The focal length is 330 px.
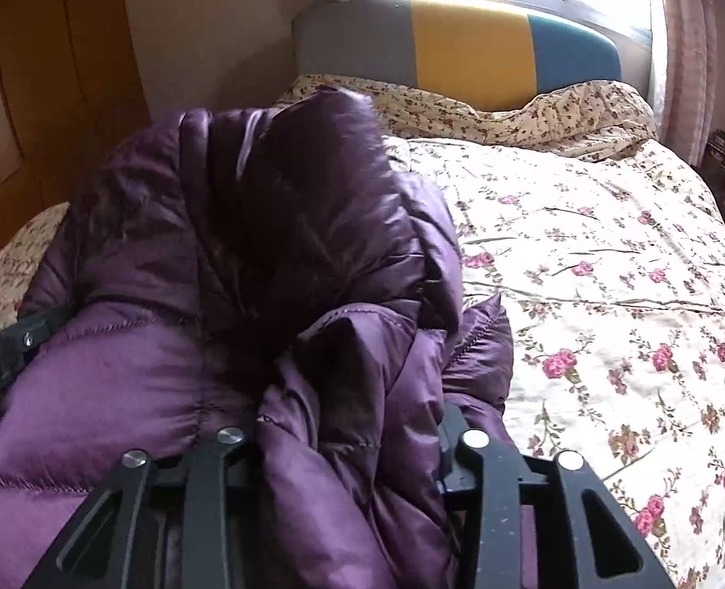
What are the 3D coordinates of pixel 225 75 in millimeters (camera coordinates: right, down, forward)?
(-593, -975, 1121)

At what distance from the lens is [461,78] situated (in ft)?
2.509

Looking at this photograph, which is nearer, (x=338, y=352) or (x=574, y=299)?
(x=338, y=352)

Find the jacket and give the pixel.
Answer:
(221, 260)

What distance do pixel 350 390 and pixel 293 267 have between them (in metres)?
0.052

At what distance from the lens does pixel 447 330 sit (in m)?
0.108

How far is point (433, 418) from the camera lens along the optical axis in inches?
3.17

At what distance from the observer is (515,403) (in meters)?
0.158

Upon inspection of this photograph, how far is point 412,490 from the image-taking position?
67mm

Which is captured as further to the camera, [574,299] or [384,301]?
[574,299]

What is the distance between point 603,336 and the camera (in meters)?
0.183

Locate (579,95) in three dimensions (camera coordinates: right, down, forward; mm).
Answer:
(677, -608, 701)

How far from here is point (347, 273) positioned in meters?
0.107

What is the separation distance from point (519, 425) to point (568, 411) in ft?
0.109

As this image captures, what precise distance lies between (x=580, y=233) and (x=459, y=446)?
297 mm

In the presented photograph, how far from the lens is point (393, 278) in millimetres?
106

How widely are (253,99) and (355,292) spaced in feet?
4.769

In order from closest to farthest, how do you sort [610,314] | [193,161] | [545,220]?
[193,161], [610,314], [545,220]
